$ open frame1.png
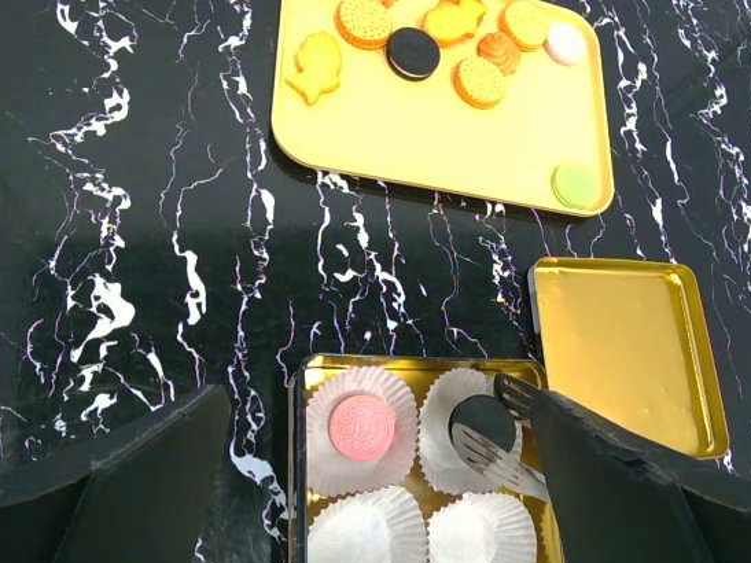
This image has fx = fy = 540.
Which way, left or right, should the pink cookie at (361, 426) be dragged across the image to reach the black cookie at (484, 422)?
Right.
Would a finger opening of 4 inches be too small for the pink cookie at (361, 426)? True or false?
False.
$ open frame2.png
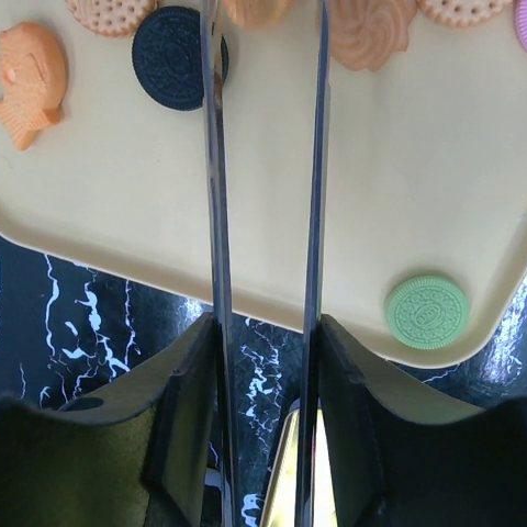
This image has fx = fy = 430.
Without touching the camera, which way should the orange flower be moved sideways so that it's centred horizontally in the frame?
Left.
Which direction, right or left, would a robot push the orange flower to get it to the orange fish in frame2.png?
Left.
